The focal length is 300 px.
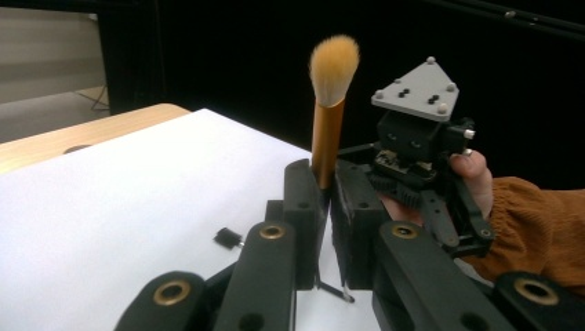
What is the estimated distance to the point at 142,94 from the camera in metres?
1.400

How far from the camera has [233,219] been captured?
0.366 metres

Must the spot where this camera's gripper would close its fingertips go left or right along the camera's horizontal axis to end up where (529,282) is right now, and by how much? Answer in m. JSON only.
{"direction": "right", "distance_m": 0.035}

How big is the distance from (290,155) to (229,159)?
4.52 inches

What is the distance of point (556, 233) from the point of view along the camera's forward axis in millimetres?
287

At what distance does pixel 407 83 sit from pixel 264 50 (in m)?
1.023

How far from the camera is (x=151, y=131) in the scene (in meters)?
0.500

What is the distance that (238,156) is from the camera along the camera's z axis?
0.497 m

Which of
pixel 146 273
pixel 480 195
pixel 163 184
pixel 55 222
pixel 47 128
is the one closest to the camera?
pixel 480 195

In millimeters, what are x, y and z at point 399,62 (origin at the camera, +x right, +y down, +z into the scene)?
(353, -343, 993)

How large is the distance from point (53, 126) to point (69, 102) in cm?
25.7

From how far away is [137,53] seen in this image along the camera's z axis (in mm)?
1275

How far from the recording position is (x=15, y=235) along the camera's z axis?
0.910ft

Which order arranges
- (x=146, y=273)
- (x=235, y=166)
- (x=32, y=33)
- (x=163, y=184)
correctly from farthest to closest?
(x=32, y=33)
(x=235, y=166)
(x=163, y=184)
(x=146, y=273)

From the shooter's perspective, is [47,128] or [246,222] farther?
[47,128]

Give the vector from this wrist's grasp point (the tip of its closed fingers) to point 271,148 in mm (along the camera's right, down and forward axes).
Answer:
(-50, -39, 435)

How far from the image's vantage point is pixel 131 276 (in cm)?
27.0

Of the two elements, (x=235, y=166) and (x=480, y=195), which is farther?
(x=235, y=166)

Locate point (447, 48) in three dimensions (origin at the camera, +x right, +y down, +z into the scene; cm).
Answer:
(48.3, -36.5, 93.0)

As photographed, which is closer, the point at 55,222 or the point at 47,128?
the point at 55,222

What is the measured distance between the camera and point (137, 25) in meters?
1.217

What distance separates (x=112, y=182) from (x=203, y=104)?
3.556 ft

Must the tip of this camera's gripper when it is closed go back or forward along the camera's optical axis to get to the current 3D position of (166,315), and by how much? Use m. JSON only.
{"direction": "back", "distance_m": 0.064}

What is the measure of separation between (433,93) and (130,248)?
11.95 inches

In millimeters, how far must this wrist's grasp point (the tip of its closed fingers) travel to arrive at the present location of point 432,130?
126

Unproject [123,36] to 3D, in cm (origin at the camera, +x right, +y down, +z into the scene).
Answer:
(-68.3, -52.0, 119.6)
